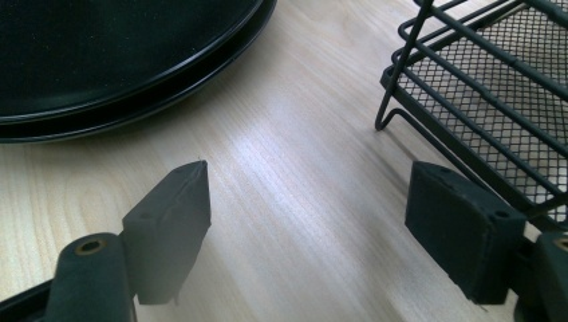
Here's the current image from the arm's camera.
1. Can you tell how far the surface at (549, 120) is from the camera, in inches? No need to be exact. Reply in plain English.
From the viewpoint of this photo, the surface at (549, 120) is 6 in away.
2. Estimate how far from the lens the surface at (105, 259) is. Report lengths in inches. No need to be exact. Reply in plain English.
In this image, the depth of the surface at (105, 259) is roughly 2 in.
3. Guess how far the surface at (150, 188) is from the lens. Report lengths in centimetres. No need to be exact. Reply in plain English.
In camera coordinates, the surface at (150, 188) has a depth of 13 cm.
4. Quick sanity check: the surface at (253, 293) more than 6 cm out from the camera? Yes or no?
Yes.
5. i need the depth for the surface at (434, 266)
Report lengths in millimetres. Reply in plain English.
From the viewpoint of this photo, the surface at (434, 266) is 114 mm away.
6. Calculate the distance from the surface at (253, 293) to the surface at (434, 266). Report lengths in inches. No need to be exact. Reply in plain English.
The actual distance between the surface at (253, 293) and the surface at (434, 266) is close to 3 in.
